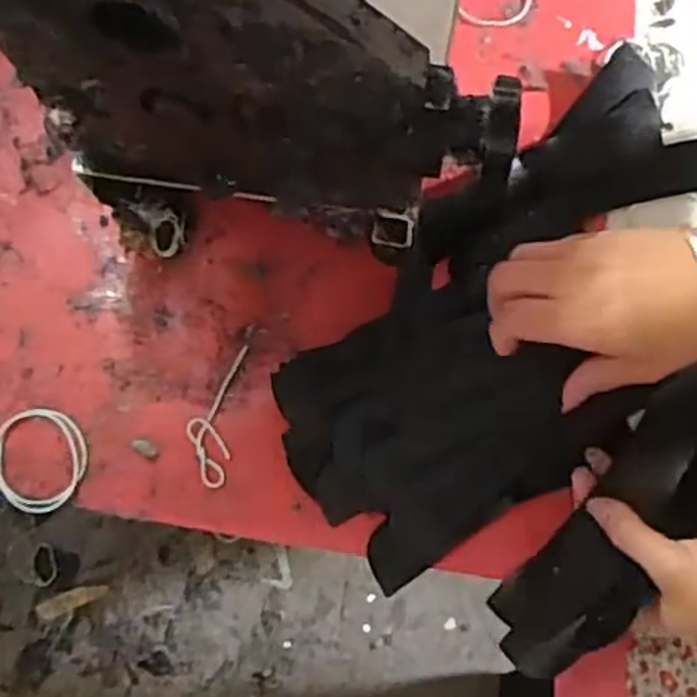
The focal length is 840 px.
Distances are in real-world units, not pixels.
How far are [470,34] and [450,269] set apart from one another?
0.507 ft

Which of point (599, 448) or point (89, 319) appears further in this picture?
point (89, 319)

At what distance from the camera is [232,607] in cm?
116.8

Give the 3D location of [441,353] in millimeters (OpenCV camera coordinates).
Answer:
(51, 3, 461)

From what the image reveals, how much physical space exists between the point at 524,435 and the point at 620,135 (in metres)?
0.20

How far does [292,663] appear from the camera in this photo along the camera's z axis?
1.14 meters

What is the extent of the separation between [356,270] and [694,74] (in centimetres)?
26.6

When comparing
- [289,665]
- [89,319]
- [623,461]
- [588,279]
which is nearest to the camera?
[588,279]

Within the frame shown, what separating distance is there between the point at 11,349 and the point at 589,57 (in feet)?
1.33

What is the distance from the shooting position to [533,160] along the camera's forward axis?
513mm

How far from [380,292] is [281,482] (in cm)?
12.6

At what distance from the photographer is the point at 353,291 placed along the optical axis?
1.681 feet

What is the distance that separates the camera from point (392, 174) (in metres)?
0.41

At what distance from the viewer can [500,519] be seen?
0.48 meters

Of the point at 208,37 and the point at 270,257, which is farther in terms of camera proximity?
the point at 270,257

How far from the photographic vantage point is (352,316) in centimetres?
51.0

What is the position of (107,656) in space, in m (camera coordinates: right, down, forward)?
(-0.321, 0.410, 1.157)

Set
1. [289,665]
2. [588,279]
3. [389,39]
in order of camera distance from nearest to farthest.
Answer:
[389,39] → [588,279] → [289,665]

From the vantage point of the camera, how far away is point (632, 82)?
1.672ft

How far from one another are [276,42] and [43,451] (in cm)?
29.6

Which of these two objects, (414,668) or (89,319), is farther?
(414,668)

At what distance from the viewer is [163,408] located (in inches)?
19.57

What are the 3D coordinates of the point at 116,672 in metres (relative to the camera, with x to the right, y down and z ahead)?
(-0.308, 0.430, 1.154)
